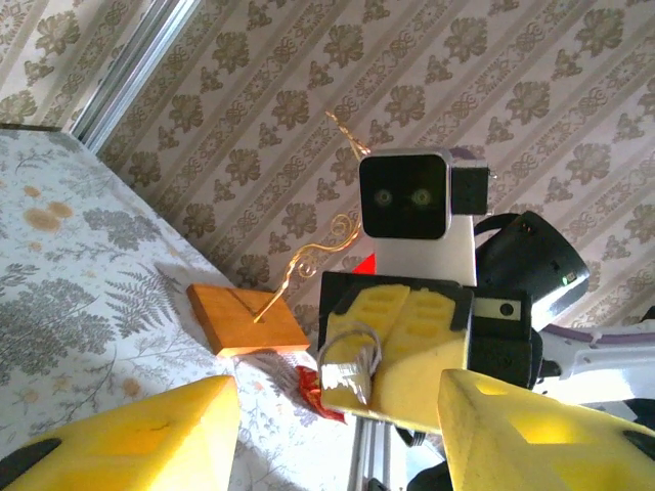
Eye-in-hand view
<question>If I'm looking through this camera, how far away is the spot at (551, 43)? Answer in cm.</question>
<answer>61.2 centimetres.</answer>
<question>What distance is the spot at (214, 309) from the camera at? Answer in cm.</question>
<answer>59.1 centimetres.</answer>
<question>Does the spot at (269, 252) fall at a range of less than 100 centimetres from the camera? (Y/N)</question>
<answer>Y.</answer>
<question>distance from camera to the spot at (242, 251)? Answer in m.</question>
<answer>0.764 metres.</answer>
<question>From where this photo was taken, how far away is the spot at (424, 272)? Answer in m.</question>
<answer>0.198 metres.</answer>
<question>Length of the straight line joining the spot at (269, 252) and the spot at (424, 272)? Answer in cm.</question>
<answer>58.1 centimetres.</answer>
